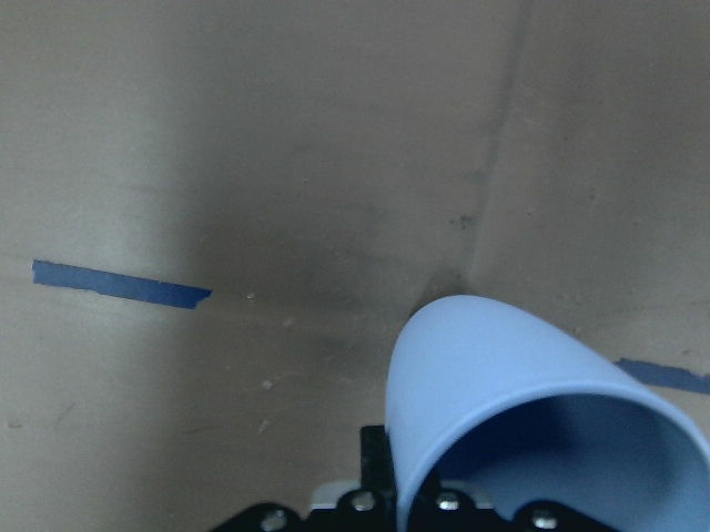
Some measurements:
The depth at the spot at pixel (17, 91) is 201 mm.
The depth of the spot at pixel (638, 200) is 216 mm.
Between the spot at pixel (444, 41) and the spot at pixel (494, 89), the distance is 27 mm.
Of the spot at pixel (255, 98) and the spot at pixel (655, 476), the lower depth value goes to the spot at pixel (655, 476).
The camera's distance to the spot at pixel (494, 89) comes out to 205 mm.
